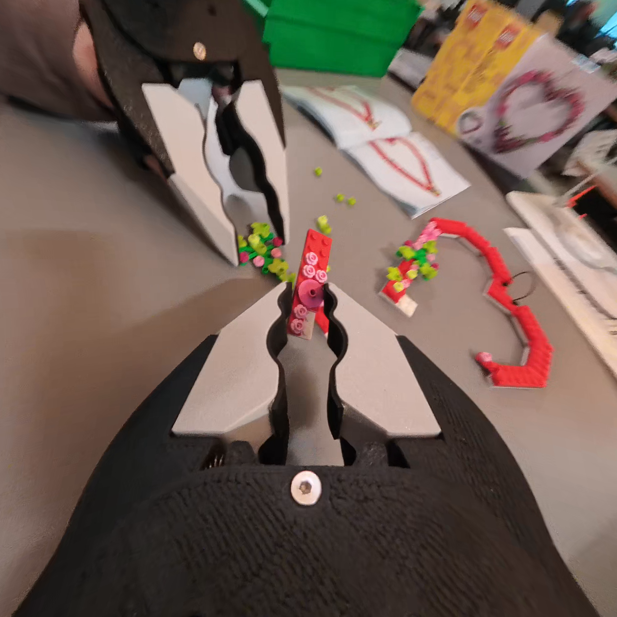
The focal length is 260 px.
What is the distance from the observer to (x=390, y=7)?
1.260 feet

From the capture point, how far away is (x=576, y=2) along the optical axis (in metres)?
3.436

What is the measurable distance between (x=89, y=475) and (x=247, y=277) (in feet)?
0.427

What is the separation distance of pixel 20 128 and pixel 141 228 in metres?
0.117

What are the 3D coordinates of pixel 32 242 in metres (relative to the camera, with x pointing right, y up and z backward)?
(-0.160, 0.039, -0.150)

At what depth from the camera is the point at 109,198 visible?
0.180m

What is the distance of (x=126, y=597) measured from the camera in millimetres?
38

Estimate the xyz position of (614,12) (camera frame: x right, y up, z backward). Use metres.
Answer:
(4.771, 4.626, -4.040)

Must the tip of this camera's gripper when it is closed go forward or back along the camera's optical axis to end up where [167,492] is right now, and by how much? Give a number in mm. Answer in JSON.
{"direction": "back", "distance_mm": 103}

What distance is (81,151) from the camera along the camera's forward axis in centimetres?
19.2

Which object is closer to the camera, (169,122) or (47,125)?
(169,122)

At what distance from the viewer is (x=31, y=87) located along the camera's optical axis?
0.569 ft

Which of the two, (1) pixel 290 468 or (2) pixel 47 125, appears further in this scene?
(2) pixel 47 125

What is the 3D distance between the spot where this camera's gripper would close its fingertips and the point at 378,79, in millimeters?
542

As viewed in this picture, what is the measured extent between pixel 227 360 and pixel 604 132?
450.8 centimetres

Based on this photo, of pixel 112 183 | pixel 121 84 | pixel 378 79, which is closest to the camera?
pixel 121 84

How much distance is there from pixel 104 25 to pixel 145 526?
191 millimetres

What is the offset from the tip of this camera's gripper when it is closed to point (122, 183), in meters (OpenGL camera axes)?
(-0.136, 0.078, -0.036)

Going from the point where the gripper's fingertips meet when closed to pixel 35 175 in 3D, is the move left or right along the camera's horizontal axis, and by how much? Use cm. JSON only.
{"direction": "left", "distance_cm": 17.9}

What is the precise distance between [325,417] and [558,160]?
5333 millimetres

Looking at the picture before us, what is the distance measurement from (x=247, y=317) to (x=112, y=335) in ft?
0.294

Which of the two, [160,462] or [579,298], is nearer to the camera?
[160,462]

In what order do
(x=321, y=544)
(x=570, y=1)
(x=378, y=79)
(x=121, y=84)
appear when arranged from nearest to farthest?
1. (x=321, y=544)
2. (x=121, y=84)
3. (x=378, y=79)
4. (x=570, y=1)

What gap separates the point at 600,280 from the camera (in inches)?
14.05

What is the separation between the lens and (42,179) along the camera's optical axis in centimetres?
17.1

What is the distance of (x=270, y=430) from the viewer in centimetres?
7.3

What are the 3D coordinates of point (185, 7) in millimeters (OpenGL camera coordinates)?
(-62, 151, -130)
